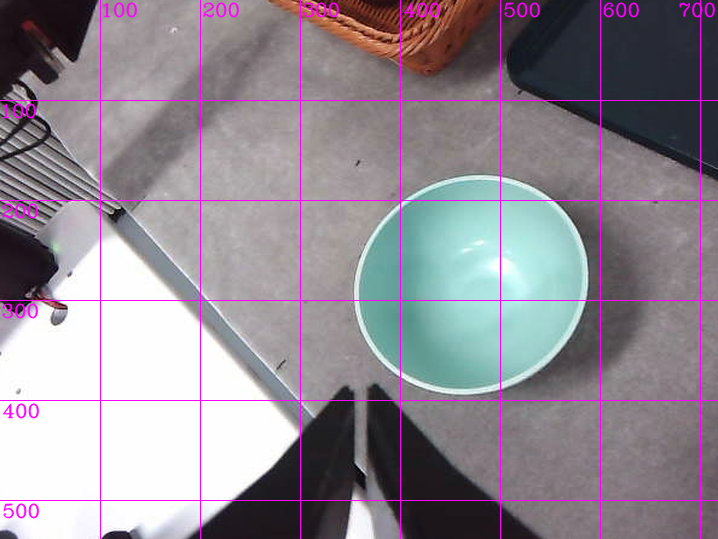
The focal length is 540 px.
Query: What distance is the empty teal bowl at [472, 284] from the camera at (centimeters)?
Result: 33.6 centimetres
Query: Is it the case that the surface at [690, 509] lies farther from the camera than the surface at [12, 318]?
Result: No
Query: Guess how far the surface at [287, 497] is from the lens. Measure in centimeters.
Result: 7.7 centimetres
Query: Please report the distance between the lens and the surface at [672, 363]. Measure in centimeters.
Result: 27.8 centimetres
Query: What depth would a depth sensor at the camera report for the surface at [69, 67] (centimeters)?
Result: 61.2 centimetres
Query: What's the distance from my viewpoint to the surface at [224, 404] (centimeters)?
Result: 37.0 centimetres
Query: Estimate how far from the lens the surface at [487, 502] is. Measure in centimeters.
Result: 7.6 centimetres
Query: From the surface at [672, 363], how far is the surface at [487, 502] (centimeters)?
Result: 24.6 centimetres
